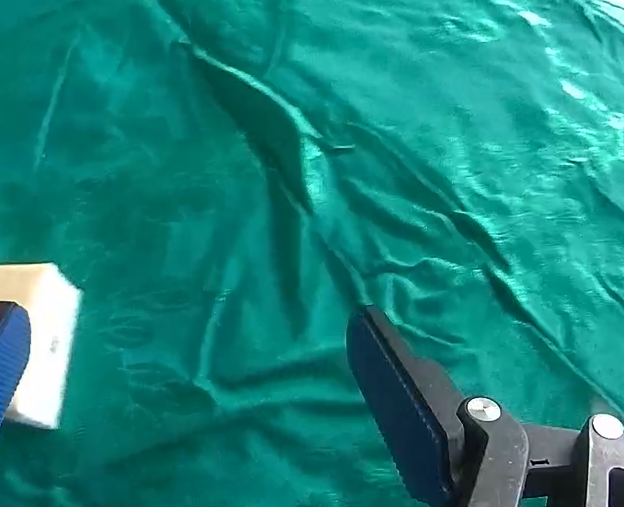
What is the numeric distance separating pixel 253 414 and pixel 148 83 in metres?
0.177

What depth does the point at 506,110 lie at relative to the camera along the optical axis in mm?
210

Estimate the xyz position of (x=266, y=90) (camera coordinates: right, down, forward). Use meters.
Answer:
(-0.020, -0.076, 0.214)

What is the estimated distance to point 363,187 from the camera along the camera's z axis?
0.186m

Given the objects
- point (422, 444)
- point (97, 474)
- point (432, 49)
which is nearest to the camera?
point (422, 444)

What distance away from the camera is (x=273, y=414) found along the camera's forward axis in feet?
0.460

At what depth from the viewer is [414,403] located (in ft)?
0.288

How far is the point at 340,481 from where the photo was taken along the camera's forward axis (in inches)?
5.09

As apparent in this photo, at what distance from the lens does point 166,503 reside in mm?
124

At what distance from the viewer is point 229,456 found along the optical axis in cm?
13.3

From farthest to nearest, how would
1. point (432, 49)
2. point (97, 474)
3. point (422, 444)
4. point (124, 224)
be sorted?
point (432, 49) → point (124, 224) → point (97, 474) → point (422, 444)

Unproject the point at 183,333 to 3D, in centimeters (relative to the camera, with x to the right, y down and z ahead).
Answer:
(-4.2, 2.7, 15.4)

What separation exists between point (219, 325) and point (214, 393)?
2.4 cm

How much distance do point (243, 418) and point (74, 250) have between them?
0.313ft

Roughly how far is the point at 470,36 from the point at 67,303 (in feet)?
0.806

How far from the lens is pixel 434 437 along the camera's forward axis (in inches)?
3.12

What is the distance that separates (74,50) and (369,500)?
286 mm

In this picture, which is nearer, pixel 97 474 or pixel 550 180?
pixel 97 474

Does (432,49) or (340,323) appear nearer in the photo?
(340,323)

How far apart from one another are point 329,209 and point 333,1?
16.1 centimetres

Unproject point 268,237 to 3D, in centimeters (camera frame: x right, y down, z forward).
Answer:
(-1.6, -0.6, 17.5)

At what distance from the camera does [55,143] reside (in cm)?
20.5
